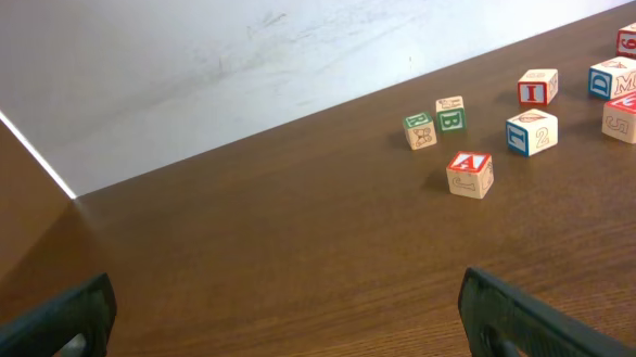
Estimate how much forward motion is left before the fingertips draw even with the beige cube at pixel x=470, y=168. Looking down the gripper's axis, the fingertips are behind the beige cube at pixel x=470, y=168 by 0.209 metres.
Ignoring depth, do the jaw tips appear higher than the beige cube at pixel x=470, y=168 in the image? No.
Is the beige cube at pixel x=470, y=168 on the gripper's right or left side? The beige cube at pixel x=470, y=168 lies to the gripper's right.
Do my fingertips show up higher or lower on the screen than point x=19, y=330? In the image, the fingertips appear higher than point x=19, y=330.
